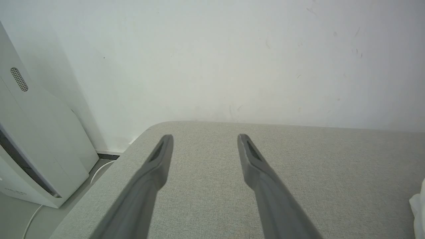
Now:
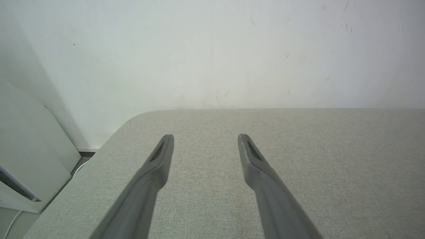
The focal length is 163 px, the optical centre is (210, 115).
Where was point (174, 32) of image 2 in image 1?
[194, 51]
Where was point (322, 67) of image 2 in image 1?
[332, 88]
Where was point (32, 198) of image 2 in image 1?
[53, 193]
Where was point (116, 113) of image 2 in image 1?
[135, 120]
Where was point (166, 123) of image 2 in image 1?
[183, 134]
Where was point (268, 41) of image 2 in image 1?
[281, 62]
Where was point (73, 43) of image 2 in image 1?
[103, 56]
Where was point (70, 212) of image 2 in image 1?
[100, 209]
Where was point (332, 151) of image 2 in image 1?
[336, 170]
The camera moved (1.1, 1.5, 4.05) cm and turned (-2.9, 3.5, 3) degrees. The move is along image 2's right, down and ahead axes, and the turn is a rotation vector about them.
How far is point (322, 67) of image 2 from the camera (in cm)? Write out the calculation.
Match in image 1: (332, 88)
Lens distortion: small
Without the rotation = (332, 88) rotated by (2.9, -3.5, -3) degrees = (317, 75)
Shift in y = 75 - 67 = 8 px, too small to triangulate
Depth: about 53.5 cm
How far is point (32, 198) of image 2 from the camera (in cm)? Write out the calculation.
Match in image 1: (53, 193)
Lens distortion: too large to triangulate
Depth: about 59.1 cm
